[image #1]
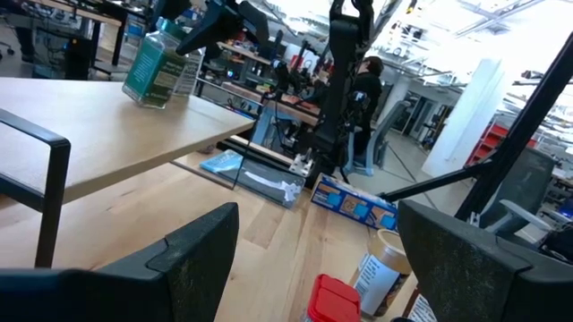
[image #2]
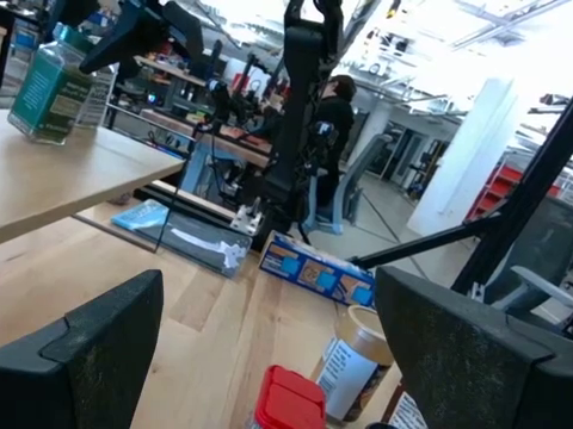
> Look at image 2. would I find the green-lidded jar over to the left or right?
left
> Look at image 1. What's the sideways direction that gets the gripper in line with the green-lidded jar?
left
